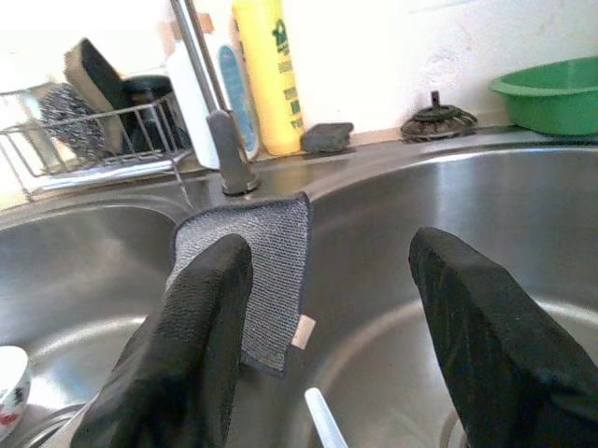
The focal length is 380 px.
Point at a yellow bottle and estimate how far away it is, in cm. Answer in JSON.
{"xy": [263, 32], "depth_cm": 36.4}
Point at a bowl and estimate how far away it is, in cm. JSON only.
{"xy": [15, 372], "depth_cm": 39.7}
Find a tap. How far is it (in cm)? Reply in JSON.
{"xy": [239, 179], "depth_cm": 32.1}
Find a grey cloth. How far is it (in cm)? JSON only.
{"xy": [275, 226], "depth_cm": 29.1}
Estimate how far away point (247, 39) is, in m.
0.369
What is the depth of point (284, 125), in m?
0.402
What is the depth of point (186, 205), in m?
0.368
